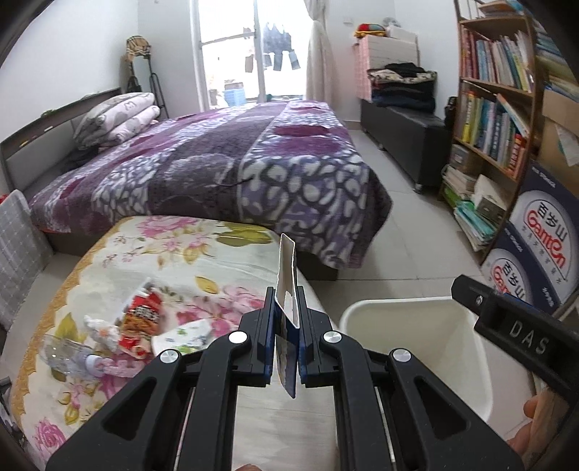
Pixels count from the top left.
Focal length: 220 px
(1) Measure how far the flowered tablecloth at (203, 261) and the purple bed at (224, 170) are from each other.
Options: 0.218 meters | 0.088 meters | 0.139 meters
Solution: 0.218 meters
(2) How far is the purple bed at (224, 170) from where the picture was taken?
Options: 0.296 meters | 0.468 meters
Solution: 0.468 meters
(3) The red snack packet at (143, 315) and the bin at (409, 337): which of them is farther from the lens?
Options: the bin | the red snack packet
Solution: the bin
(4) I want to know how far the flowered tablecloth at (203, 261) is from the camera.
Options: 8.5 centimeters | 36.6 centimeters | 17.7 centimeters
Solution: 36.6 centimeters
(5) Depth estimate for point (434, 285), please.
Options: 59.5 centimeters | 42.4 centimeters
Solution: 59.5 centimeters
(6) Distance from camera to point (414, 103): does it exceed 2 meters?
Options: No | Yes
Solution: No
